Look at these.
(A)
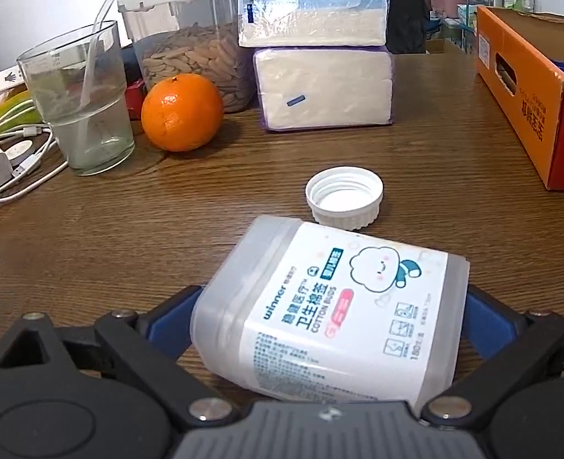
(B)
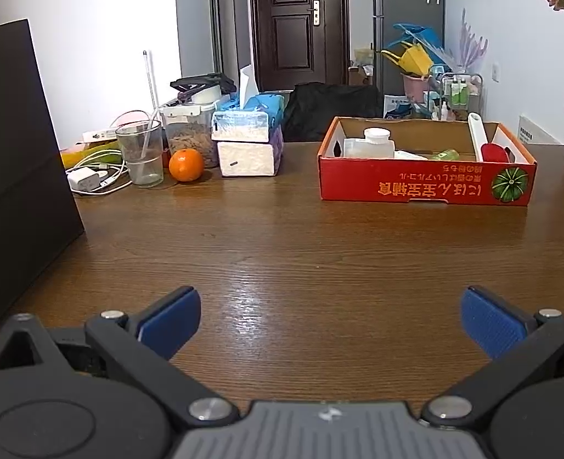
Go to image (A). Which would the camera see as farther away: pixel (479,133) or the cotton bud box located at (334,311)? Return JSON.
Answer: {"value": "pixel (479,133)"}
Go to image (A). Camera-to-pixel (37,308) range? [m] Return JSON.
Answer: {"value_m": 0.198}
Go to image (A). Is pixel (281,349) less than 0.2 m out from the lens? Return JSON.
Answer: {"value": true}
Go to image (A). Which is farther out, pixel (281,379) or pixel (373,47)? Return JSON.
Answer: {"value": "pixel (373,47)"}
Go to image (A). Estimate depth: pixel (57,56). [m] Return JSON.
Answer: {"value_m": 0.239}
